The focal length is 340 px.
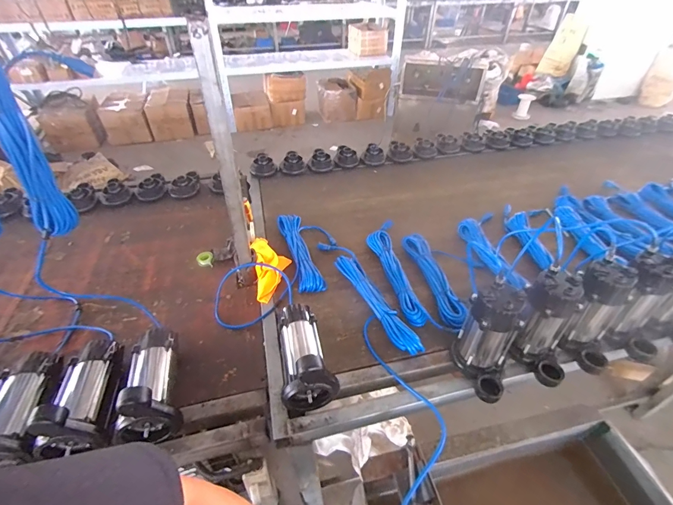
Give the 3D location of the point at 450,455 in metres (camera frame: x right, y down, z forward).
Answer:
(0.230, 0.406, 0.683)

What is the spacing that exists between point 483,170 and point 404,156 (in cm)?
36.4

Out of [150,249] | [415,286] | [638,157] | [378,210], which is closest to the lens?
[415,286]

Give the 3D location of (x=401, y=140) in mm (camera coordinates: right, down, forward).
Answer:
(503, -874, 2651)

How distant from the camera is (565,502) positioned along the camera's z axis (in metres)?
0.810

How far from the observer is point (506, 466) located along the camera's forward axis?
91.0cm

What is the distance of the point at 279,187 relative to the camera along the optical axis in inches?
56.00

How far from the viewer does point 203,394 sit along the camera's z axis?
2.545ft

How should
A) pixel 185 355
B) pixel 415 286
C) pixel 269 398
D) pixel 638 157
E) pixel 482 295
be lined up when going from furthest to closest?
1. pixel 638 157
2. pixel 415 286
3. pixel 185 355
4. pixel 269 398
5. pixel 482 295

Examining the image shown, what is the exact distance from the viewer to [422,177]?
1.467 meters

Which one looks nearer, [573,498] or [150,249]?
[573,498]

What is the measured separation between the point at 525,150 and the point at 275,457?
1.767 metres

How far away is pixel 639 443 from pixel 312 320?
147.0 centimetres

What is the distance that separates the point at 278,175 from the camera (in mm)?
1508

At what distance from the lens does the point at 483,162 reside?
5.252 feet

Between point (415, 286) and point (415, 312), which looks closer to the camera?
point (415, 312)

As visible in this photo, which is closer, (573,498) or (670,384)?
(573,498)

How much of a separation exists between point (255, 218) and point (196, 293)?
0.372m

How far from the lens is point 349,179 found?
58.24 inches

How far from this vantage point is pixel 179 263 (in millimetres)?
1070

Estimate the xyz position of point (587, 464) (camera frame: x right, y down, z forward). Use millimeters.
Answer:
(594, 500, 804)

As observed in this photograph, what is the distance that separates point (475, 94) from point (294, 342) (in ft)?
7.623

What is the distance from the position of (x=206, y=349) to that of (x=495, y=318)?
681 mm
